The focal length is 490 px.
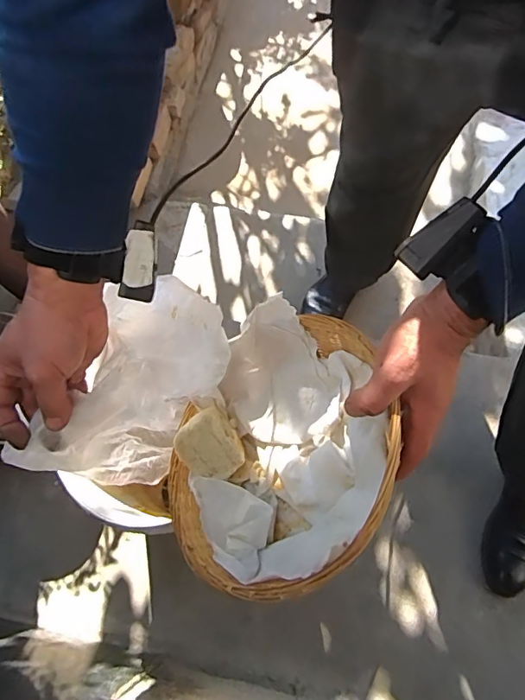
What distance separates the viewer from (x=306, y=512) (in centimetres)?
51.2

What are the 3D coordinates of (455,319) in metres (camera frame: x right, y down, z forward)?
(0.152, -0.024, 0.388)

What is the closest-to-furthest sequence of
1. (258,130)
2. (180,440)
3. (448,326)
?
(448,326)
(180,440)
(258,130)

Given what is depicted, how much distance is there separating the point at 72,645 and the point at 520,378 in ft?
2.79

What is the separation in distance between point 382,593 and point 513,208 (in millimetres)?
713

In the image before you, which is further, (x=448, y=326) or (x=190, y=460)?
(x=190, y=460)

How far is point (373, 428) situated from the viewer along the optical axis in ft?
1.49

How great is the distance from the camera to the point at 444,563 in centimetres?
86.0

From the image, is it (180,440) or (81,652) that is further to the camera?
(81,652)

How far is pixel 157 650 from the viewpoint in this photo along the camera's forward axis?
2.745 ft

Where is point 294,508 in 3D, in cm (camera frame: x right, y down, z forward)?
(3.5, 17.0, 53.0)

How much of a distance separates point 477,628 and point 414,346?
0.66m

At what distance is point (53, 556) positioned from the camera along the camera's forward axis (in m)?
0.91

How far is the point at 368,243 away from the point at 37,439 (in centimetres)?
65.5

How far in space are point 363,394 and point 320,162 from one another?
3.991 feet

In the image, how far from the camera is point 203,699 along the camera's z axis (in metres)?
0.69

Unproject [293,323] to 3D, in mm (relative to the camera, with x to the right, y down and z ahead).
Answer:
(33, -29, 539)

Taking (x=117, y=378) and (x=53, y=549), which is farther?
(x=53, y=549)

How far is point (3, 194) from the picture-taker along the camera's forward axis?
1.11 m

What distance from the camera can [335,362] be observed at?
20.80 inches

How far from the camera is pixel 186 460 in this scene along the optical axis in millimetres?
564

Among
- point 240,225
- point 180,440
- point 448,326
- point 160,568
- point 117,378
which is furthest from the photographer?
point 240,225

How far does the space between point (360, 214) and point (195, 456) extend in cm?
51.8
